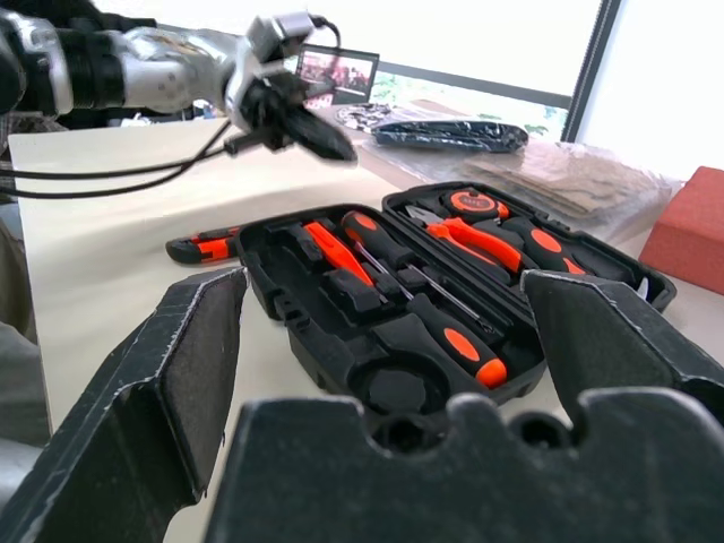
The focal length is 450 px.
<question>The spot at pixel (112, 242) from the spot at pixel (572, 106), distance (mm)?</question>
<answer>That's roughly 949 mm.</answer>
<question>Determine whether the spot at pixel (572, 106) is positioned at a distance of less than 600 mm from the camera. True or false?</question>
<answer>False.</answer>
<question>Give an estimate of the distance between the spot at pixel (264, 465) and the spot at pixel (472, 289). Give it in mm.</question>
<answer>Close to 301 mm.</answer>
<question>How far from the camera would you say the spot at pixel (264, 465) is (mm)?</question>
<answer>Approximately 47 mm.</answer>
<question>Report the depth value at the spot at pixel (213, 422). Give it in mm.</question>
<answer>74 mm.</answer>
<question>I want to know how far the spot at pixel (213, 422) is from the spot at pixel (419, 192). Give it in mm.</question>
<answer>Estimated: 421 mm.</answer>
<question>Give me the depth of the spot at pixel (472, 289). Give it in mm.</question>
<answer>I'd estimate 333 mm.</answer>
